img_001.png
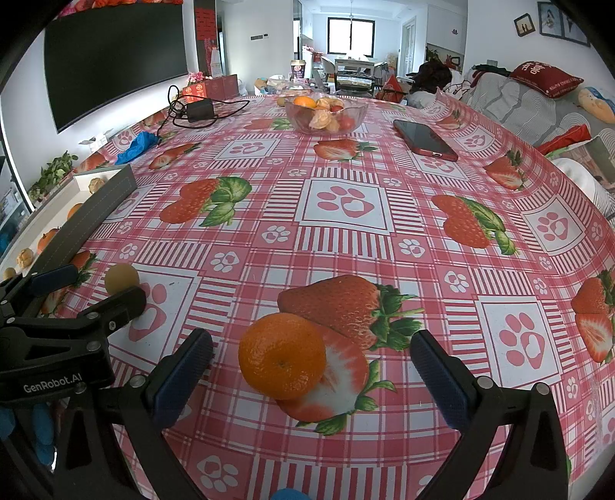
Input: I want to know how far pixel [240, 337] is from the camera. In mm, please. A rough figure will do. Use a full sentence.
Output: From the viewpoint of this photo, pixel [240, 337] is 115 millimetres away.
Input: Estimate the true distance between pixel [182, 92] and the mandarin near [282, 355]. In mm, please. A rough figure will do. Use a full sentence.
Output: The real-world distance between pixel [182, 92] and the mandarin near [282, 355] is approximately 2872 millimetres.
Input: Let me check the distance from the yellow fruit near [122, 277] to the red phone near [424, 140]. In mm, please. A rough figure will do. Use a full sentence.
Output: The estimated distance from the red phone near [424, 140] to the yellow fruit near [122, 277] is 402 millimetres.
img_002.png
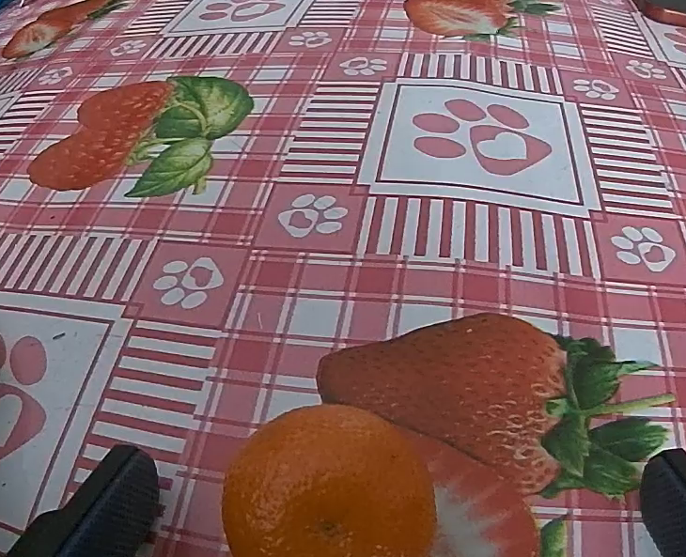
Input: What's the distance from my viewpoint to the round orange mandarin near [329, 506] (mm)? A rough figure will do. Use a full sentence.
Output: The camera is separated from the round orange mandarin near [329, 506] by 85 millimetres.
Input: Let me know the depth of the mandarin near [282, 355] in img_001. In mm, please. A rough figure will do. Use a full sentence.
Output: Measured from the camera, the mandarin near [282, 355] in img_001 is 84 millimetres away.
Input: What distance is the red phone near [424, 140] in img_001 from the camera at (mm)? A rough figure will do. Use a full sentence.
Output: The picture puts the red phone near [424, 140] in img_001 at a depth of 300 millimetres.
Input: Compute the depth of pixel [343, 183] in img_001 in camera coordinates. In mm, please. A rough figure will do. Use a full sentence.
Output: The distance from the camera to pixel [343, 183] in img_001 is 212 millimetres.
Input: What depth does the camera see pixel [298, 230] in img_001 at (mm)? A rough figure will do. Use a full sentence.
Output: The z-distance from the camera to pixel [298, 230] in img_001 is 168 millimetres.
